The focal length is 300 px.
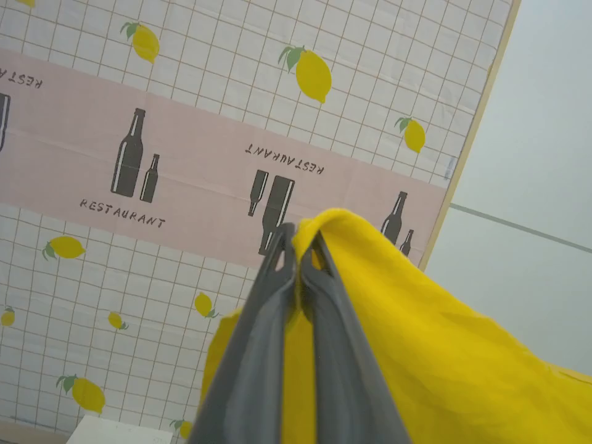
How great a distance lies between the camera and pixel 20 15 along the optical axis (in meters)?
0.501

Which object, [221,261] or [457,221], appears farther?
[457,221]

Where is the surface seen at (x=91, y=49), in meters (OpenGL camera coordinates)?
(-0.391, 0.331, -0.537)

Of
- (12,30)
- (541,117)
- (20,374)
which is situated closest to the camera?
(12,30)

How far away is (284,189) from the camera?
0.663m

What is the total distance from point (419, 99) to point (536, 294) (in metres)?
0.796

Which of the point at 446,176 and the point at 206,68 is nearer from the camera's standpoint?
the point at 206,68

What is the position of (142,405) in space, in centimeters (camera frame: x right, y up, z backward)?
(-37.3, -44.6, -71.7)

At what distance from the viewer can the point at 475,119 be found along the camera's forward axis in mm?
709

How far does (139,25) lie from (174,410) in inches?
33.96

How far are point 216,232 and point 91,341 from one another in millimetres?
381

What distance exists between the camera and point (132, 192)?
1.996ft

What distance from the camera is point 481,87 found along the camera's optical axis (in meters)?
0.696

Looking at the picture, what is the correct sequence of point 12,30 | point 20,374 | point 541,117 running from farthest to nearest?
point 541,117 → point 20,374 → point 12,30

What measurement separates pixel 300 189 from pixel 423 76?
0.373 metres

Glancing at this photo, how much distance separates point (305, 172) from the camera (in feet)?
2.175

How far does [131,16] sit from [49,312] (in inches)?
25.41

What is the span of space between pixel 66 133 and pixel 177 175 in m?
0.225

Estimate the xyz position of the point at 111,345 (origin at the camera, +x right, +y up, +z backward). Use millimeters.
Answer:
(-422, -283, -673)

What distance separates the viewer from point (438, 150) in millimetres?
710

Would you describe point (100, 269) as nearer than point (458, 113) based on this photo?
Yes

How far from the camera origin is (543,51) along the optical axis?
26.09 inches

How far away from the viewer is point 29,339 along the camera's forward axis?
642 mm
